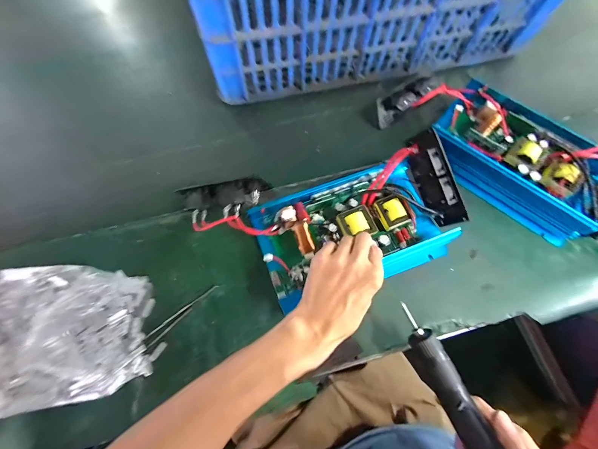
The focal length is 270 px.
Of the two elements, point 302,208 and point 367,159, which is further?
point 367,159

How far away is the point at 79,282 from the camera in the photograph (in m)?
0.398

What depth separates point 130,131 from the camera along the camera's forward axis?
1163 mm

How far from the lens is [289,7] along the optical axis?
384mm

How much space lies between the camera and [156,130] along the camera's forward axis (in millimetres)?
1201

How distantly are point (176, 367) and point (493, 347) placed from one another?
1.111 m

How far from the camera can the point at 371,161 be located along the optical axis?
538 mm

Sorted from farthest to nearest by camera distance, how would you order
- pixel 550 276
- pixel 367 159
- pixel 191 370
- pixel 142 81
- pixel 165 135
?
pixel 165 135, pixel 142 81, pixel 367 159, pixel 550 276, pixel 191 370

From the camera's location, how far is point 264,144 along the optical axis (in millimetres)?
535

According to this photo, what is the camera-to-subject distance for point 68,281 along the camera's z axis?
0.394 m

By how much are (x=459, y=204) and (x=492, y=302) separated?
15.5 cm

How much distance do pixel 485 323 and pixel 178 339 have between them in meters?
0.431

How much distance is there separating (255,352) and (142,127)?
1.221 metres

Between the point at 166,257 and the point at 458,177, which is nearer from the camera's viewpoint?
the point at 166,257

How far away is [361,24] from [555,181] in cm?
38.3

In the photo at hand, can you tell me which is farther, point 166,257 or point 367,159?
point 367,159

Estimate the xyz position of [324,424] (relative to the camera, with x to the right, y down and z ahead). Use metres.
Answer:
(0.041, 0.316, 0.427)

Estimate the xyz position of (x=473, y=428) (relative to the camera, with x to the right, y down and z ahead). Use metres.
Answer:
(0.195, 0.229, 0.302)

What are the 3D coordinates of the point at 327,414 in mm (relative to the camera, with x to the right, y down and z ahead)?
(45, 304, 431)

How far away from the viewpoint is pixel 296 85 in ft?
1.713

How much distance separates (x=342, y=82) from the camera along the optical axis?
533mm

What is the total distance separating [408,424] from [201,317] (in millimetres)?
356

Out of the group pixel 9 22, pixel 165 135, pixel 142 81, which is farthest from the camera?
pixel 165 135
